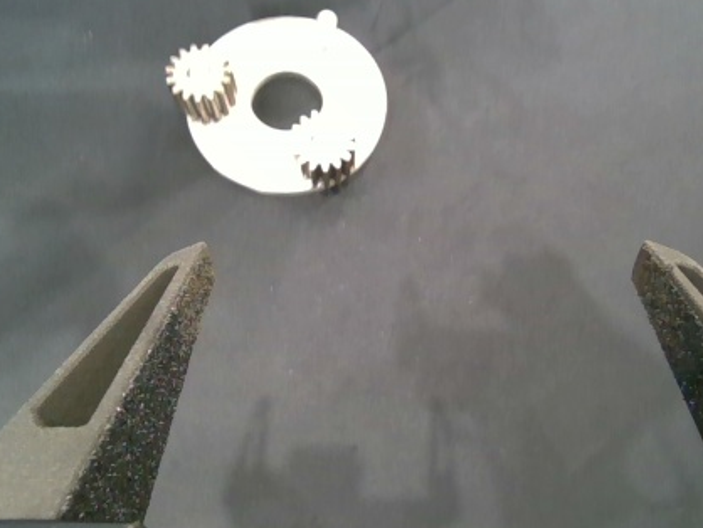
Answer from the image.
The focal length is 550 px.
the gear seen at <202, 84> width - 0.042 meters
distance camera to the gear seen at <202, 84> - 0.350 meters
